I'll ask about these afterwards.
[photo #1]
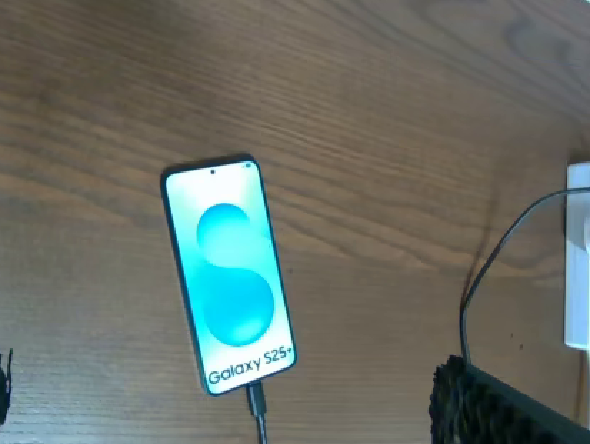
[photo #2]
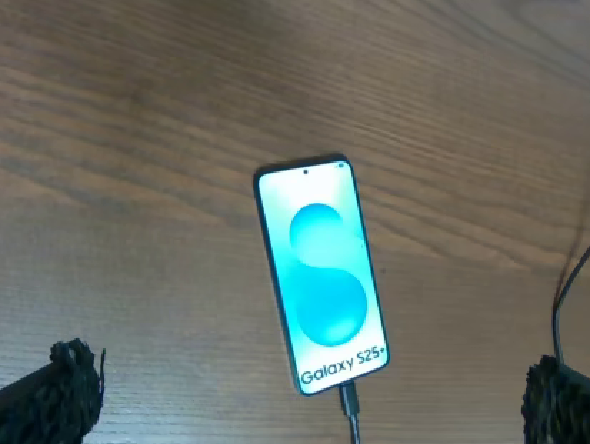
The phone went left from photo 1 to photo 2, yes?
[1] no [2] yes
1
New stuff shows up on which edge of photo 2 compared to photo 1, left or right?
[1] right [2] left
2
